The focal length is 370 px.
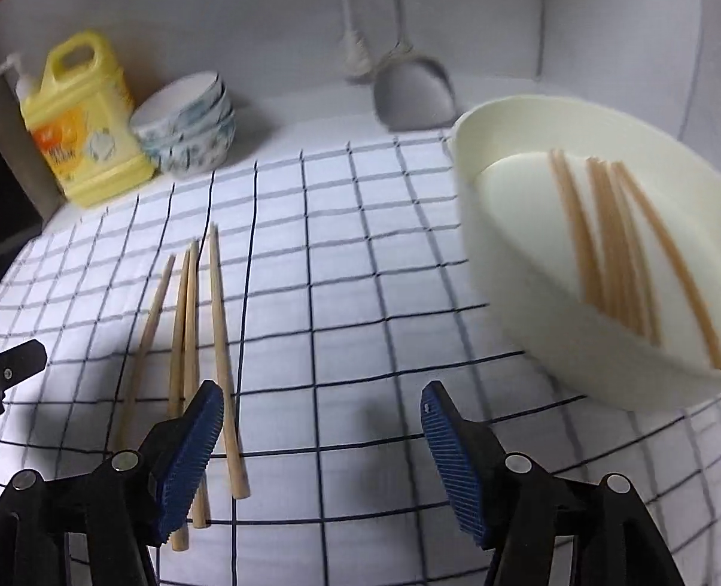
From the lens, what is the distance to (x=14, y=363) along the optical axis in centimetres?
12.0

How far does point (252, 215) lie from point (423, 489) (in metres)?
0.262

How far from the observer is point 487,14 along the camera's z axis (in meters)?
0.368

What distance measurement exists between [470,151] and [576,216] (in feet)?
0.323

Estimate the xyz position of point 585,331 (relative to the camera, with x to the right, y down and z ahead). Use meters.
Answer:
(0.101, 0.016, 0.141)

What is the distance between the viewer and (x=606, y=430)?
0.169 metres

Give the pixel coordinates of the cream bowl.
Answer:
[680,373]

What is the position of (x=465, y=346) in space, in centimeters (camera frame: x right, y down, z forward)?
(6.5, 3.2, 21.8)

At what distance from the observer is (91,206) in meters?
0.386

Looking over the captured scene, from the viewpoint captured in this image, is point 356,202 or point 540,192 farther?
point 356,202

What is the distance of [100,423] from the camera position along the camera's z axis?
19.3 centimetres

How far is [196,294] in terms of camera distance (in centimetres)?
26.4

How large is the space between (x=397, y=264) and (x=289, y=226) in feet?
0.328

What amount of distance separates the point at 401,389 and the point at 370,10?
0.424 meters

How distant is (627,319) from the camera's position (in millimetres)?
189

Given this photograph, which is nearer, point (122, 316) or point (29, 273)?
point (122, 316)

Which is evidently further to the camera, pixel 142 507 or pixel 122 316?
pixel 122 316

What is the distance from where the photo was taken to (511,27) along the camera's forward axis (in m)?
0.382
